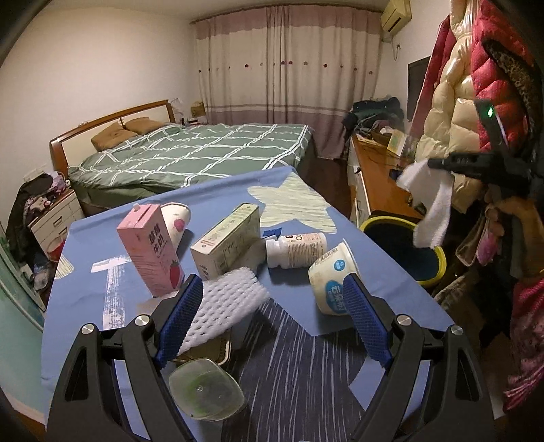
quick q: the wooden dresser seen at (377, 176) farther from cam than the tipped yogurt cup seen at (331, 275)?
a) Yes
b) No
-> a
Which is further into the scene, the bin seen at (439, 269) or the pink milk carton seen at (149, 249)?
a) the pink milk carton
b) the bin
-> b
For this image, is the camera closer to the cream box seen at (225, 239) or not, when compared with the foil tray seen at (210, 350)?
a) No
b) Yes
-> a
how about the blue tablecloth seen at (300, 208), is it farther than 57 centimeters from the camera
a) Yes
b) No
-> b
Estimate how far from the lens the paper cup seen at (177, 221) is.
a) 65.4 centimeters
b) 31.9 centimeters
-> b
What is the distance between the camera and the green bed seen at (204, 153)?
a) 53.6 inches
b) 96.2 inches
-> a
